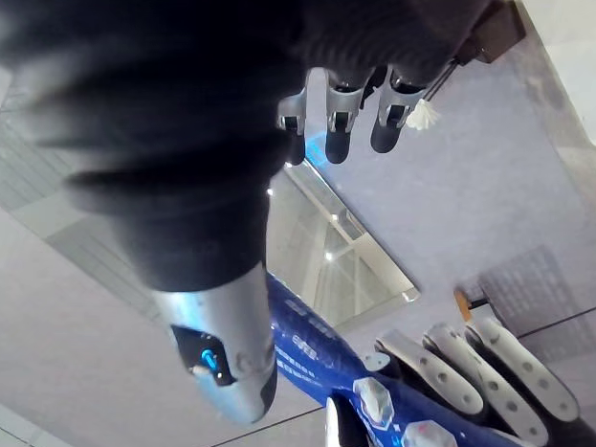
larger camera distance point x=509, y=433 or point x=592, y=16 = Point x=592, y=16.
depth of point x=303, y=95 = 6.9 in.
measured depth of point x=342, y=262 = 23.5 in.
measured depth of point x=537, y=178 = 18.0 in.
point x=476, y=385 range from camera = 5.4 in.
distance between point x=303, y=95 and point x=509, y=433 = 7.6 in.
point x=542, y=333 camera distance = 23.6 in.
